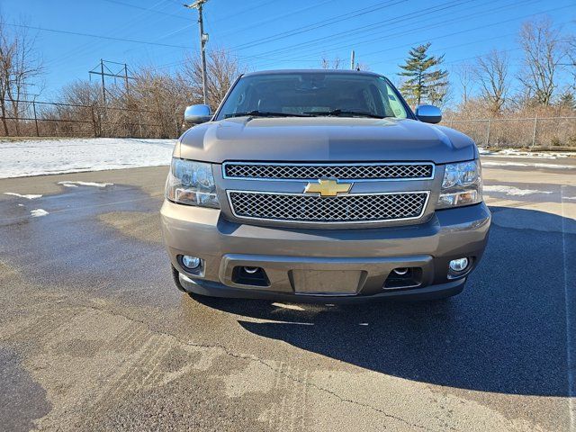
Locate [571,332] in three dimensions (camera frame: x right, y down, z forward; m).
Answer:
(1.85, 0.76, 2.40)

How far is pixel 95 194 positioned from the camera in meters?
7.38

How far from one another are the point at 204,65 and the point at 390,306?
2306 cm

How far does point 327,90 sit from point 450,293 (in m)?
2.24

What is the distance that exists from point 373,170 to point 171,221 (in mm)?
1172

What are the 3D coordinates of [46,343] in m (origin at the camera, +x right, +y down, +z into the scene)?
(-1.49, 0.78, 2.27)

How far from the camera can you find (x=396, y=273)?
2035 mm

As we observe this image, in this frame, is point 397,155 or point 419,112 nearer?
point 397,155

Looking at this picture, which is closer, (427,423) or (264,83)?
(427,423)

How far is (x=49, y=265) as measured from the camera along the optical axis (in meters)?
3.54

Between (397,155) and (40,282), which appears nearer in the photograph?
(397,155)

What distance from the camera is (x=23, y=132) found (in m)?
21.5

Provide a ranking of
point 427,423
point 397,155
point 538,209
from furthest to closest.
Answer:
point 538,209
point 397,155
point 427,423

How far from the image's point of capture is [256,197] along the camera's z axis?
2.01 metres

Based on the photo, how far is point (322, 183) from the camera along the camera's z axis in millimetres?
1956

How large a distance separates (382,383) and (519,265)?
2.39m

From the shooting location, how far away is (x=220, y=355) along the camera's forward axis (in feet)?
7.11

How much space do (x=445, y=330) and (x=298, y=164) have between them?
4.94ft

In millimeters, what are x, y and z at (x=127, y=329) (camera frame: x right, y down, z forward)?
(-1058, 750, 2430)

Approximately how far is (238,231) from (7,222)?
15.4ft

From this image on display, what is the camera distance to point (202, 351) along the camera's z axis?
7.22 ft

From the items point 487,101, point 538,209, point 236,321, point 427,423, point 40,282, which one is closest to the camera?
point 427,423

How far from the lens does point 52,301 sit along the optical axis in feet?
9.23
